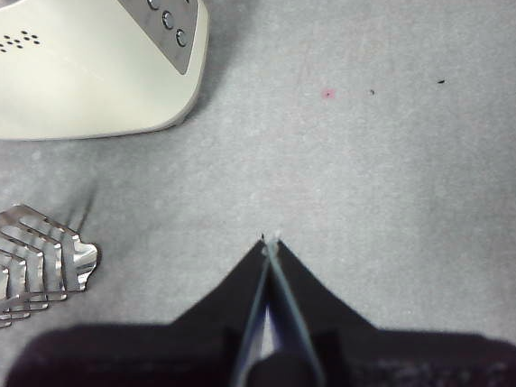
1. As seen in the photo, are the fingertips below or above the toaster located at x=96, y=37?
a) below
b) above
a)
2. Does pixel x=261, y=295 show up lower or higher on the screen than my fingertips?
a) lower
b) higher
a)
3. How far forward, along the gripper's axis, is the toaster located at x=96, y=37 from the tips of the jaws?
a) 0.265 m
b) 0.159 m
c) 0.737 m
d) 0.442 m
b)
